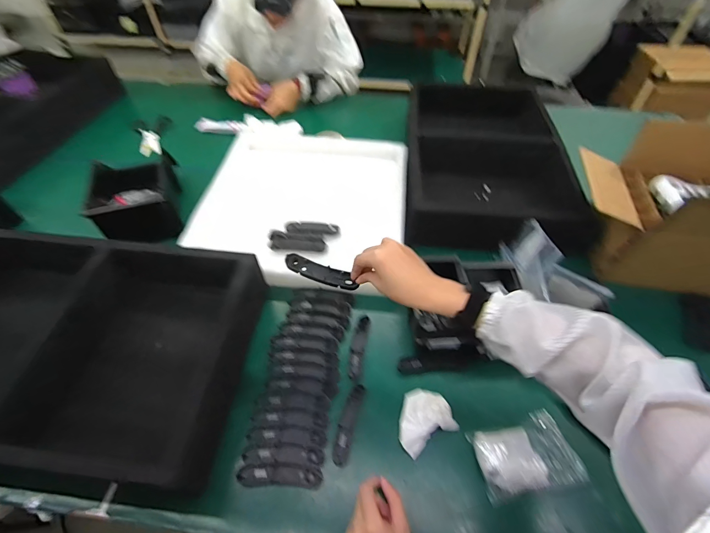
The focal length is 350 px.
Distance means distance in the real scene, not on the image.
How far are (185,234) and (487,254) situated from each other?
0.666m

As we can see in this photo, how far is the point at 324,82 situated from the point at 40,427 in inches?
44.53

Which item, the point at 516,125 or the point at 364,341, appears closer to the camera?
the point at 364,341

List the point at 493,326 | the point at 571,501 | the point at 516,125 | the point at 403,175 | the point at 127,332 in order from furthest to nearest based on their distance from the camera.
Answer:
the point at 516,125
the point at 403,175
the point at 127,332
the point at 571,501
the point at 493,326

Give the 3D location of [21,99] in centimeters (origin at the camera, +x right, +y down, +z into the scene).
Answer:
(-101.7, -51.0, 105.3)

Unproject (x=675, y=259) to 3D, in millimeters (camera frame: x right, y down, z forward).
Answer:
(596, -13, 641)

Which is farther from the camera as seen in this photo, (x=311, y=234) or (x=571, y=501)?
(x=311, y=234)

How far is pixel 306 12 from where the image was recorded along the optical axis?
113.6 cm

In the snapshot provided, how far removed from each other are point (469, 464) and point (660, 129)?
84.4cm

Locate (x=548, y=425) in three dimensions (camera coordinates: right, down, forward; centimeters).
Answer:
(30.6, 25.2, 54.6)

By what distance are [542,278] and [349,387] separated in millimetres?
409

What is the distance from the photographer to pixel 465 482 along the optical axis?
0.503 meters

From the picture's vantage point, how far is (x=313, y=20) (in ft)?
3.765

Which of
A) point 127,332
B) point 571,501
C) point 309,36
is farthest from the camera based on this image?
point 309,36

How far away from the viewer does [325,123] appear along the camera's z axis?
4.001 ft

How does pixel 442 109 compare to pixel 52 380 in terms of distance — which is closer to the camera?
pixel 52 380

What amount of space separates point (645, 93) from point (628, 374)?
8.280ft

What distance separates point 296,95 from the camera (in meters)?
1.122

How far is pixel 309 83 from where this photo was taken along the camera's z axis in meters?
1.133

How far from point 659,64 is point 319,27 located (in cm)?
204.6

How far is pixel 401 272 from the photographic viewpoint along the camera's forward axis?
1.430ft

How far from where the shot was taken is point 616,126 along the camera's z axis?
3.468 ft

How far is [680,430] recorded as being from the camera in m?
0.281
